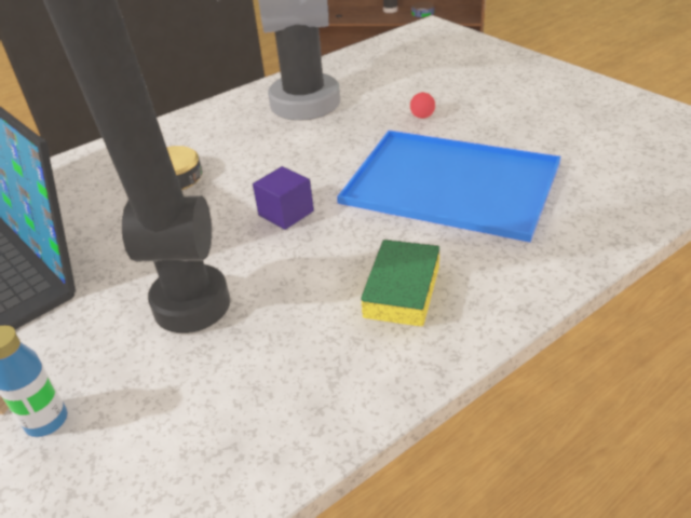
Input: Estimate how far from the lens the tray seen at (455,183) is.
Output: 93.7 centimetres
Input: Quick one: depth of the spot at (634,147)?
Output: 98.3 centimetres
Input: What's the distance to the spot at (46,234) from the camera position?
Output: 78.9 centimetres
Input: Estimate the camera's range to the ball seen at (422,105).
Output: 106.7 centimetres
